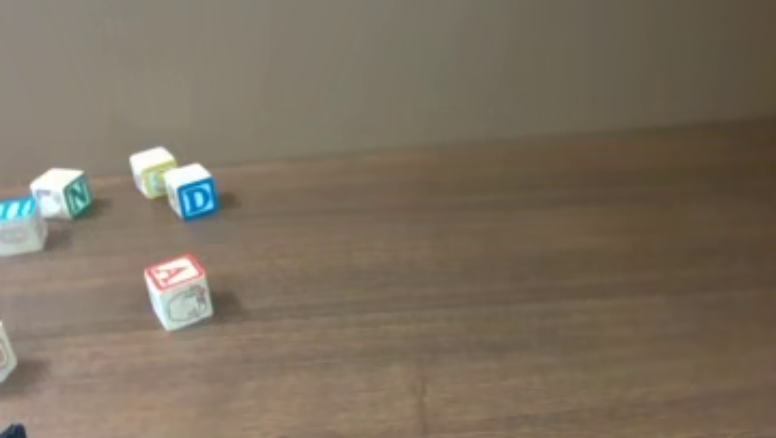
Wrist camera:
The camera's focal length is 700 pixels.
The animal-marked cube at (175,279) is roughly 32 mm across.
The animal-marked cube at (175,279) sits 421 mm from the camera.
